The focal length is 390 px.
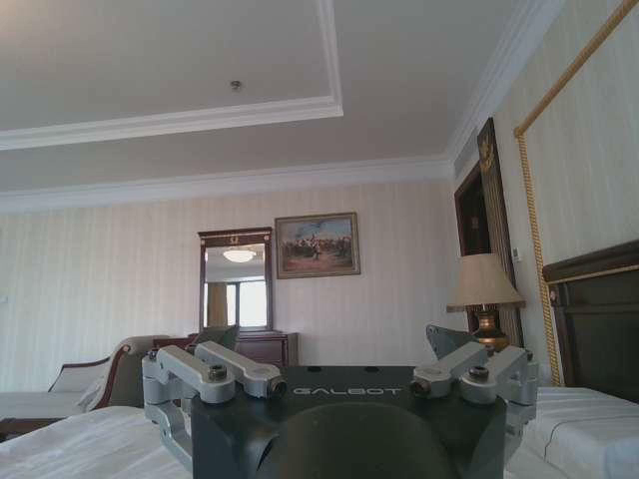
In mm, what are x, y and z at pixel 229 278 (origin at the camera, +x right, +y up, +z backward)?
(-811, -348, -3692)

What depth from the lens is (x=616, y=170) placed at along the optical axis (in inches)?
53.40

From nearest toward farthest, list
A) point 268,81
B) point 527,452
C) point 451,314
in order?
1. point 527,452
2. point 268,81
3. point 451,314

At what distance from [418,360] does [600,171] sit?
230.8 cm

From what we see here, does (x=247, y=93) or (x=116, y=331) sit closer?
(x=247, y=93)

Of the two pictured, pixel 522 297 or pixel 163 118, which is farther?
pixel 163 118

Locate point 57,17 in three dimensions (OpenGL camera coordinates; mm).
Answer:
(-1333, 1163, -2008)

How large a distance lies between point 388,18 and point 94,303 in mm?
3595

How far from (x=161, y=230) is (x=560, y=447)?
366.6 centimetres

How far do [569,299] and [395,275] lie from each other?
1.941 metres

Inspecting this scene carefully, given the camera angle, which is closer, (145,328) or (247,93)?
(247,93)

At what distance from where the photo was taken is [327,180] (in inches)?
149.02

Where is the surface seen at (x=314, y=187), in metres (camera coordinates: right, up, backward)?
(-0.012, 0.531, -3.788)

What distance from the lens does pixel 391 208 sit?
3.663m

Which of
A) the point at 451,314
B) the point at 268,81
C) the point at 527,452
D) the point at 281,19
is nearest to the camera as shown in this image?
the point at 527,452

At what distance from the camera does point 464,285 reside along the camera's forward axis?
7.281ft

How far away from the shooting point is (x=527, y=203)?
2.046 metres

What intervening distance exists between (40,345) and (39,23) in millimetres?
3054

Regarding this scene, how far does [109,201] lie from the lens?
4008mm

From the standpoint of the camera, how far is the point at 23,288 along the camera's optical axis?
3.928 m

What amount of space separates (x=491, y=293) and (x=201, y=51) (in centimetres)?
216.9

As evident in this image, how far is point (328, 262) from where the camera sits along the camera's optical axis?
3632 millimetres

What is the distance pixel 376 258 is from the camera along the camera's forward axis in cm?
359.0
